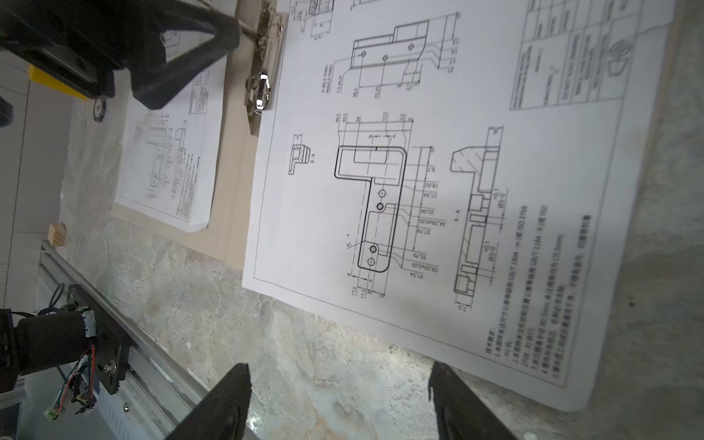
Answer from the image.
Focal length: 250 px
Prompt: The metal spine clip at pixel (263, 76) sideways from the fingers: how far? Measure in m.
Response: left: 0.062 meters

Prompt: How deep is the metal spine clip at pixel (263, 76) relative to the fingertips, in the gripper's pointing direction? Measure in m.
Response: 0.176 meters

Prompt: how far is the metal spine clip at pixel (263, 76) off the gripper line vertically in the hand cam
Measure in m.
Response: up: 0.103 meters

